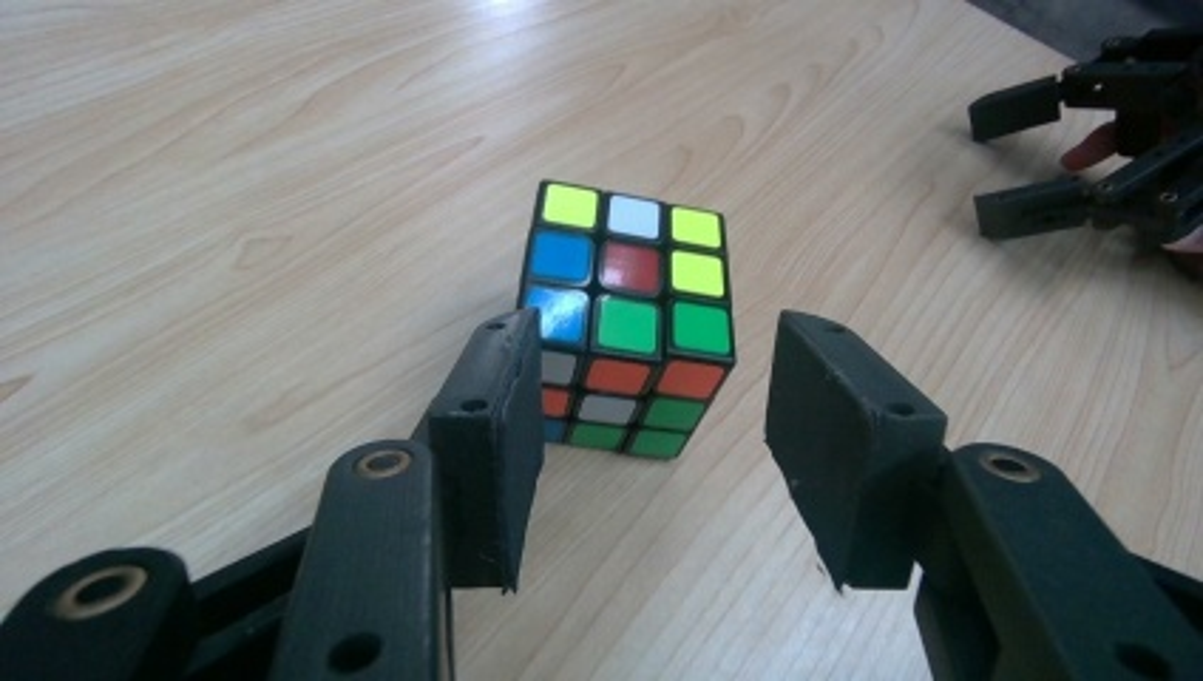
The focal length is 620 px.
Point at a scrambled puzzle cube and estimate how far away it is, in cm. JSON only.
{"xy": [625, 268], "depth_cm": 16.3}
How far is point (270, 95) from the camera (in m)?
0.260
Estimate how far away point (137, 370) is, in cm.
18.3
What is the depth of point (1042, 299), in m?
0.277
